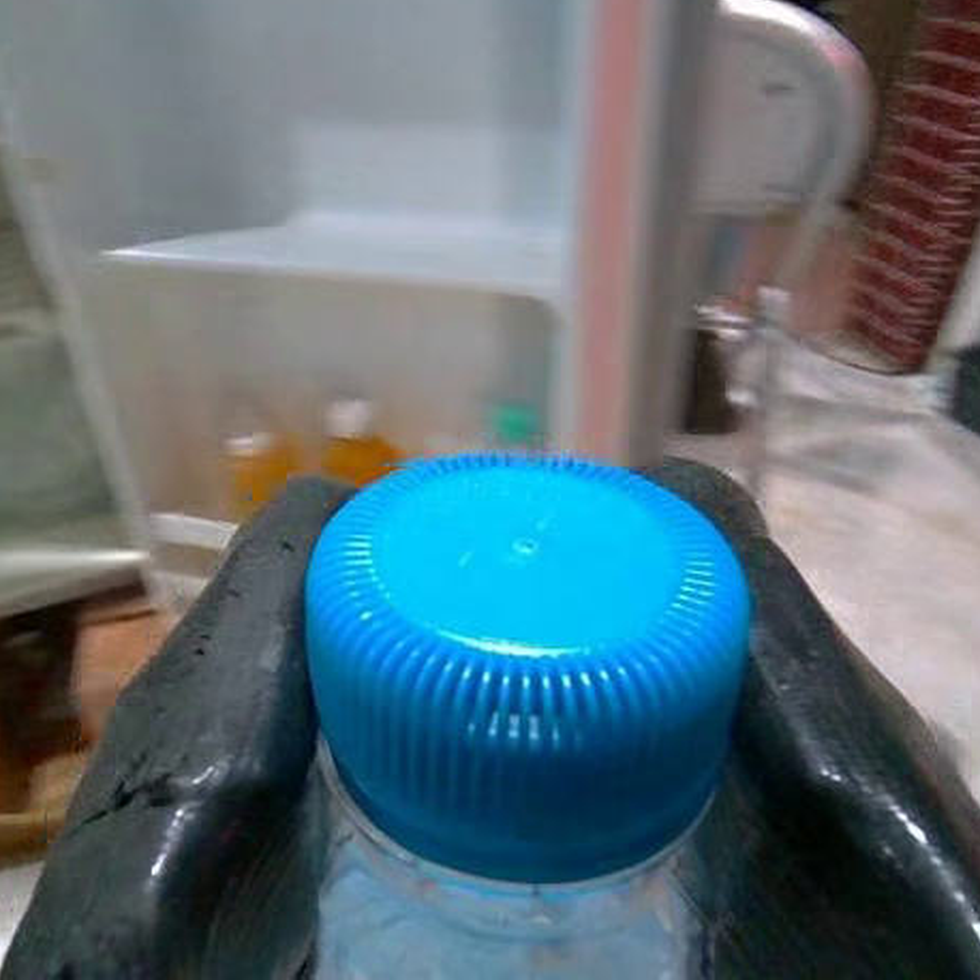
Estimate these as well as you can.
1. How much is the width of the bright blue cap?
a: 21 mm b: 10 mm c: 15 mm d: 31 mm
d
